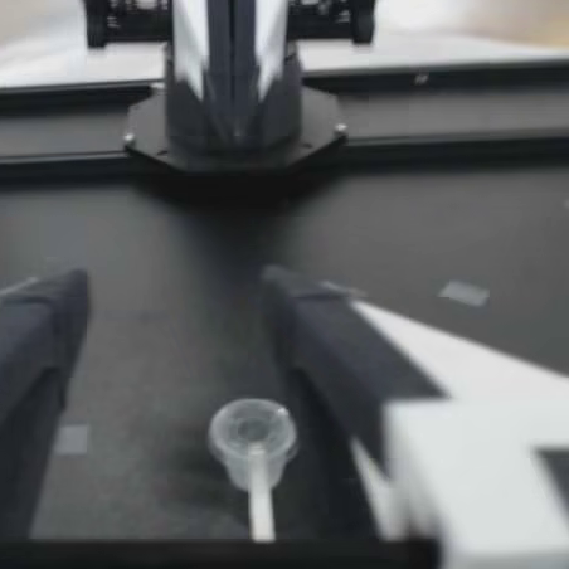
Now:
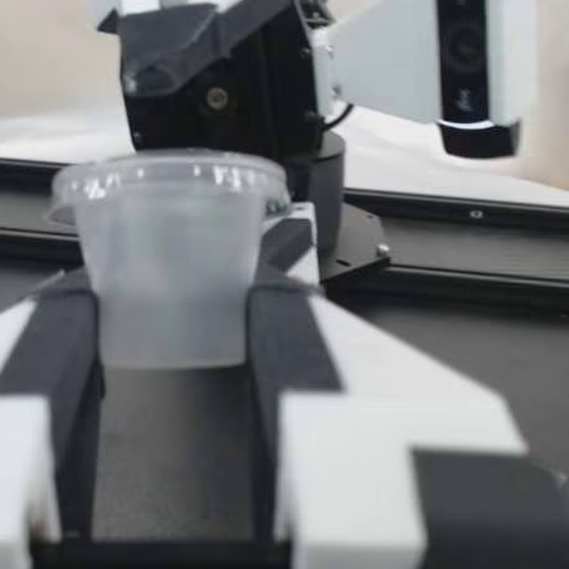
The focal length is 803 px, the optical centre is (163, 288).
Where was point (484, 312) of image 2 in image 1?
[427, 168]
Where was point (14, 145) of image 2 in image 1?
[8, 72]
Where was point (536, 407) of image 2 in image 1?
[467, 241]
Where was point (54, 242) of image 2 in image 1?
[65, 161]
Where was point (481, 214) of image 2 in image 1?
[426, 78]
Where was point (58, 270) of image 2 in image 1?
[73, 184]
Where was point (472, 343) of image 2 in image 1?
[418, 195]
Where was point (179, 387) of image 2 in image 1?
[187, 267]
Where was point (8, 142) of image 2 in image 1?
[2, 70]
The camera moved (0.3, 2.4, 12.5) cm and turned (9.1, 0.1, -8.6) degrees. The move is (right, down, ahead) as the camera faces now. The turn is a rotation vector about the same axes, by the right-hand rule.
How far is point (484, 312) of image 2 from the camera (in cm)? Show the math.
Match in image 1: (427, 168)
Lens distortion: small
With the camera's turn undone = (427, 168) rotated by (-9.1, -0.1, 8.6) degrees = (429, 336)
Shift in x = 429 − 484 = -55 px
Pixels from centre = 429 − 163 = 266 px
Depth = (focal length × move right − pixels from centre × move ahead) / shift = (803 × 0.3 − 266 × 12.5) / (-55) = (240.9 − 3325) / (-55) = -3084.1 / (-55) = 56.1 cm
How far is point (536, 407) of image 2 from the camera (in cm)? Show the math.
Match in image 1: (467, 241)
Lens distortion: small
With the camera's turn undone = (467, 241) rotated by (-9.1, -0.1, 8.6) degrees = (462, 415)
Shift in x = 462 − 536 = -74 px
Pixels from centre = 462 − 163 = 299 px
Depth = (focal length × move right − pixels from centre × move ahead) / shift = (803 × 0.3 − 299 × 12.5) / (-74) = (240.9 − 3737.5) / (-74) = -3496.6 / (-74) = 47.3 cm
